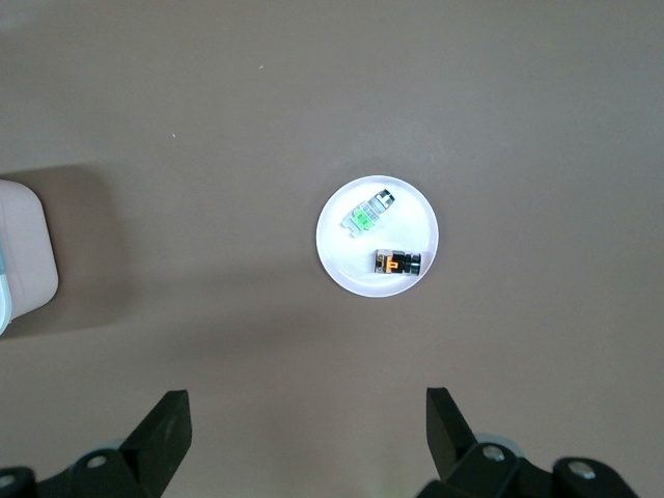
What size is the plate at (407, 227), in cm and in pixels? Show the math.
True size ≈ 18.4 cm
Edge pixels: (377, 175), (377, 297)
Size in the image = 297 − 175 = 122 px
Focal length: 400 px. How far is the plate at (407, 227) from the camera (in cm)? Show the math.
Distance from the camera = focal length × true size / size in the image = 400 × 18.4 / 122 = 60.3 cm
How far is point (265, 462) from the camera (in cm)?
66.8
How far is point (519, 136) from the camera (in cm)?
60.1
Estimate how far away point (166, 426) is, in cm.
12.9
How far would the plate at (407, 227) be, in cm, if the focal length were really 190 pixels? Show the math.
Distance from the camera = focal length × true size / size in the image = 190 × 18.4 / 122 = 28.7 cm
